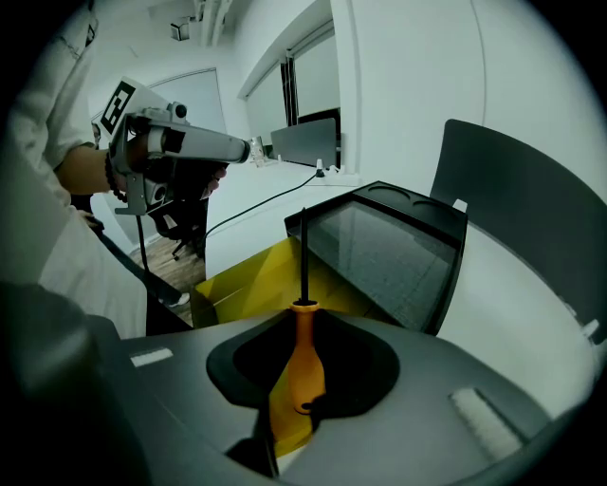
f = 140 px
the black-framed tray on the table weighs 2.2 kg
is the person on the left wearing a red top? no, their top is white.
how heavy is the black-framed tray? 2.2 kg
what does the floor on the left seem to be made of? wood or wood-look planks
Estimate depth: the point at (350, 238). 7 inches
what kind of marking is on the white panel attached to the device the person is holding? a black and white square marker
